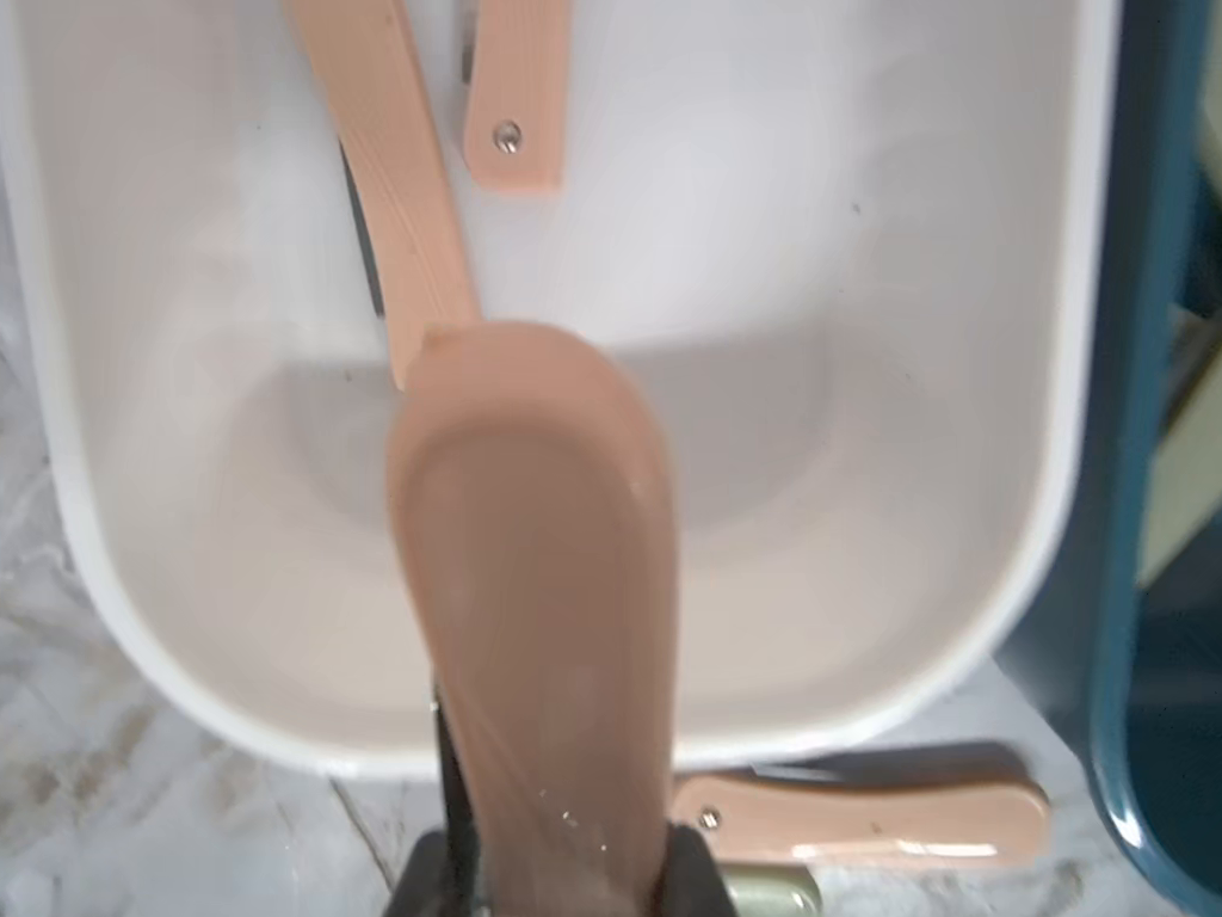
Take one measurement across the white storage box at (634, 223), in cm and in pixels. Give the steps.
Physical size: about 15.7 cm
Opposite edges: (14, 223), (1098, 223)
Size in the image = 1098 - 14 = 1084 px
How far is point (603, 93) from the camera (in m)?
0.172
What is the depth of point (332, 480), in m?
0.184
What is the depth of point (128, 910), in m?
0.210
